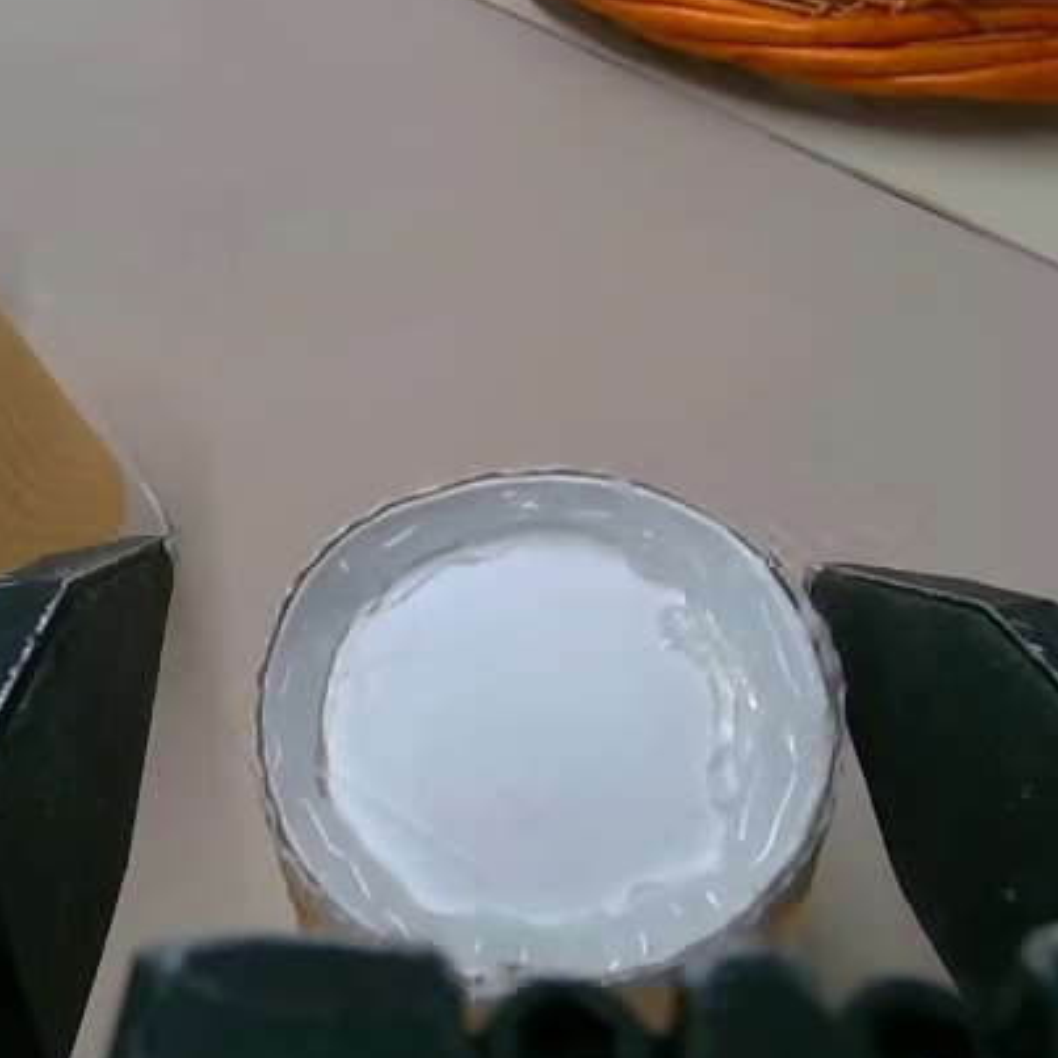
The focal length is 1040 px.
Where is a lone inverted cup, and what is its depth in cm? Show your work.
Location: (552, 723)
Opposite edges: (261, 757), (844, 702)
Size in the image = √((844 − 261)² + (757 − 702)²) = 586 px
True size ≈ 5.2 cm
Depth = focal length × true size ÷ size in the image = 1040 × 5.2 ÷ 586 = 9.2 cm
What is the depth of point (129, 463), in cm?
22.4
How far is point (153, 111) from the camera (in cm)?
30.8
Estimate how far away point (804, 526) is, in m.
0.192
